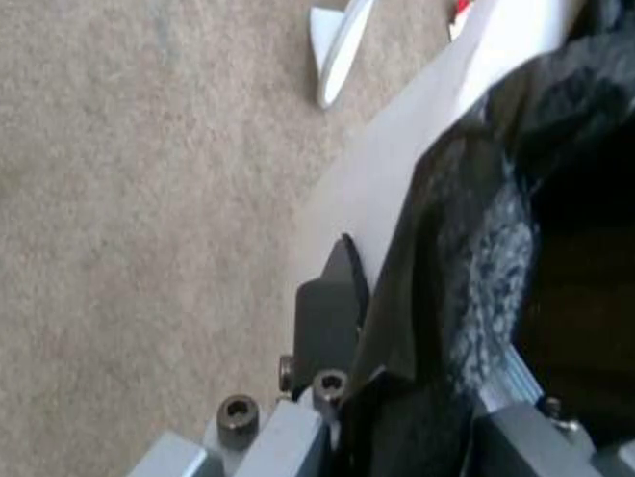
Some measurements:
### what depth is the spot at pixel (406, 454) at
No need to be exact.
Its depth is about 8cm.

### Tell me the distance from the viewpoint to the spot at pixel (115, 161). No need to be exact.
Estimated at 38cm.

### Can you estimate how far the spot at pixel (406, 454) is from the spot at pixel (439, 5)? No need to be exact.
My estimate is 101cm.

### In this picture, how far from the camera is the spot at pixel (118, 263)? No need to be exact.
I'd say 37cm.

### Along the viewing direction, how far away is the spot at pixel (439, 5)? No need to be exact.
The depth is 98cm.

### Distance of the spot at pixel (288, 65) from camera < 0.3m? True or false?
false

